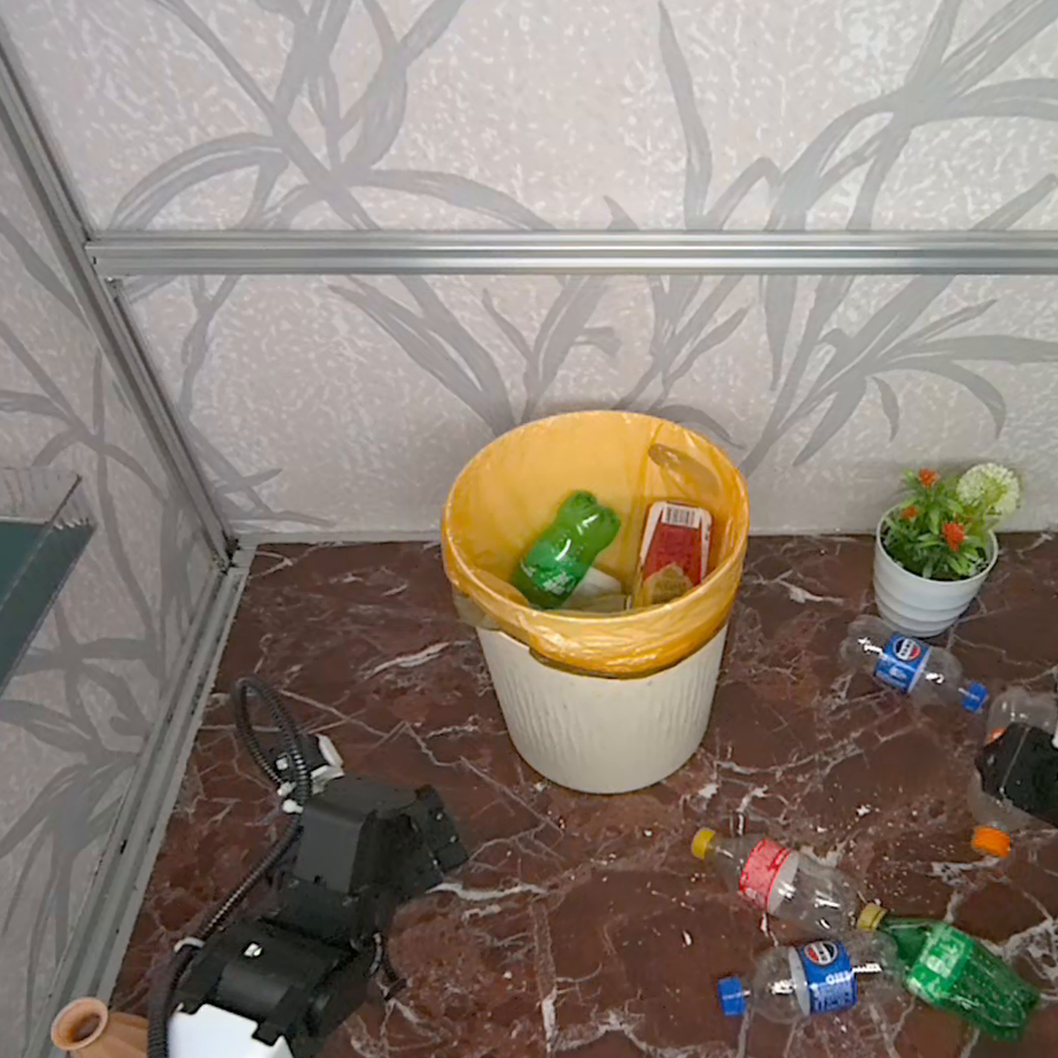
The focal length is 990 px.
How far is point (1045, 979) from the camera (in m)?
0.886
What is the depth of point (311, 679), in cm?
111.0
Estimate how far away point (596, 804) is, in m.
1.001
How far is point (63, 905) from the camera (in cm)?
95.6
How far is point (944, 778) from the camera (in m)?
1.018
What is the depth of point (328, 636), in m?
1.140
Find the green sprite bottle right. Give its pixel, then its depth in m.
(960, 972), 0.867 m
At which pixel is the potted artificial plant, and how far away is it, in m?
(936, 549), 1.036 m
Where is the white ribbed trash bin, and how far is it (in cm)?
(577, 731), 90.4 cm
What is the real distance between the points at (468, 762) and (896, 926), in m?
0.455
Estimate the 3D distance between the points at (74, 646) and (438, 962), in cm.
48.4
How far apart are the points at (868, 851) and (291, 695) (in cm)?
63.5
